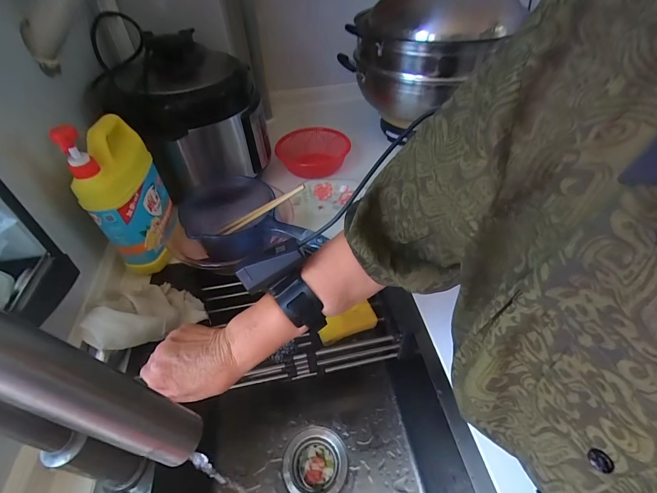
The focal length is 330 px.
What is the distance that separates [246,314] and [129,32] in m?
0.68

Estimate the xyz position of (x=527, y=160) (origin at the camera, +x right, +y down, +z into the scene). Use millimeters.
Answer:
(130, -56, 214)

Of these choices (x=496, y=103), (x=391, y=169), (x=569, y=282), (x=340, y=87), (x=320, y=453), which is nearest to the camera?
(x=569, y=282)

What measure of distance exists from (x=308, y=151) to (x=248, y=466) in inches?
26.42

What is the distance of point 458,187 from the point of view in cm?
24.3

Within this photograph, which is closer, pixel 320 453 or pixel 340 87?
pixel 320 453

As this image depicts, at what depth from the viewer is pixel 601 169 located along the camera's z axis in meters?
0.17

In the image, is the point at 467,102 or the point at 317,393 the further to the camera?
the point at 317,393

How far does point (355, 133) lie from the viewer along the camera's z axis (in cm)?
117.1

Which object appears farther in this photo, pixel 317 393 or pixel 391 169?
pixel 317 393

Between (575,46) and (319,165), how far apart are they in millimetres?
595

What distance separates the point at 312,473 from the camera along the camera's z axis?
0.56m

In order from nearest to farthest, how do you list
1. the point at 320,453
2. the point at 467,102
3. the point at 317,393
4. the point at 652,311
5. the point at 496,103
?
1. the point at 652,311
2. the point at 496,103
3. the point at 467,102
4. the point at 320,453
5. the point at 317,393

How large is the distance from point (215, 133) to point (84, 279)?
0.32 m

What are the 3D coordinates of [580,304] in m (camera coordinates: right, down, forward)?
(0.138, 0.032, 0.179)

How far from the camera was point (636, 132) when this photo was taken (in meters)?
0.16

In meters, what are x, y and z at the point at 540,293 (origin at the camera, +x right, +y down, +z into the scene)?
(0.122, 0.027, 0.189)

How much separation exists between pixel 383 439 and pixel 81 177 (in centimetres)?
61.5

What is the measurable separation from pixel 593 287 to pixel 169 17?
3.360 feet

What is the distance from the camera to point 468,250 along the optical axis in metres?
0.27

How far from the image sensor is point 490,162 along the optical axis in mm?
219

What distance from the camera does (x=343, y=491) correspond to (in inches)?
20.46

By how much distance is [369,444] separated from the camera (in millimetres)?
562
